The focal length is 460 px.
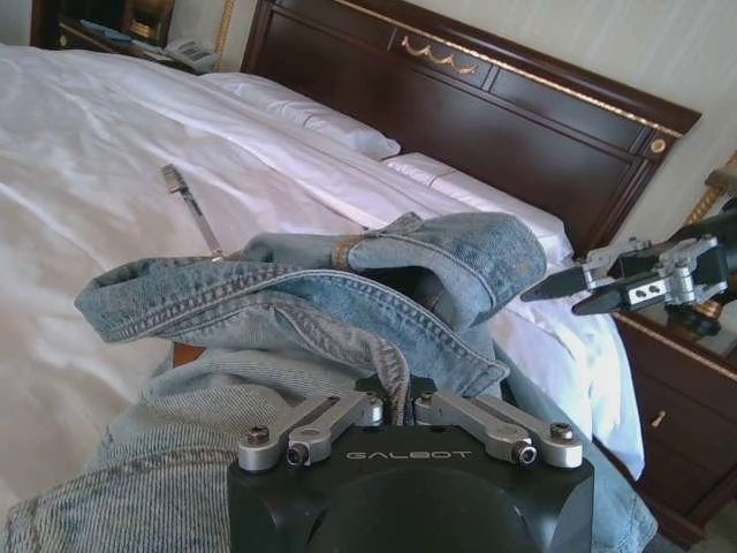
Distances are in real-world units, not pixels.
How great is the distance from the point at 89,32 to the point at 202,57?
472 millimetres

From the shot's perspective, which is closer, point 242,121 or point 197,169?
point 197,169

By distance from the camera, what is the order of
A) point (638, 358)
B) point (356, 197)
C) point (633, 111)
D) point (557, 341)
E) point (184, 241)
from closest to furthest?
point (184, 241) < point (557, 341) < point (356, 197) < point (638, 358) < point (633, 111)

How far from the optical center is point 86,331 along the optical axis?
42.5cm

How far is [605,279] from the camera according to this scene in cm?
38.1

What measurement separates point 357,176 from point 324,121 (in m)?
0.750

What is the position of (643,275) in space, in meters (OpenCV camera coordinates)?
(0.198, -0.007, 0.328)

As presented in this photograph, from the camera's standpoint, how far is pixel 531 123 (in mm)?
1806

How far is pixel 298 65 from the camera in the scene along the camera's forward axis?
2172 mm

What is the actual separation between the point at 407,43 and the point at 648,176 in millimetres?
1110

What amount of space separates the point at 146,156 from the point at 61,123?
0.173 metres

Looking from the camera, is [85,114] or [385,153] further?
[385,153]

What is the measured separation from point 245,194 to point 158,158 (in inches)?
7.34

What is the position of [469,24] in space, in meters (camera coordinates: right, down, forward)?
(0.406, -1.075, 1.862)

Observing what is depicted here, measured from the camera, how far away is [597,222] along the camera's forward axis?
179.0 cm

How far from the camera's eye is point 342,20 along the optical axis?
6.629 ft

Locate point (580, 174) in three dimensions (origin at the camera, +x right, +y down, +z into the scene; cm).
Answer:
(82.3, -43.3, 177.3)

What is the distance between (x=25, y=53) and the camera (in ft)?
4.201

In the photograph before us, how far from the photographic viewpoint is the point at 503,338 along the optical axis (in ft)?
2.491

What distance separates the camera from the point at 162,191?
748 mm

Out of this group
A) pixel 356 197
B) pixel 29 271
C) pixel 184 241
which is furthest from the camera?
pixel 356 197

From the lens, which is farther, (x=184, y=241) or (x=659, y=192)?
(x=659, y=192)

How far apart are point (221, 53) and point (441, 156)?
1302 mm
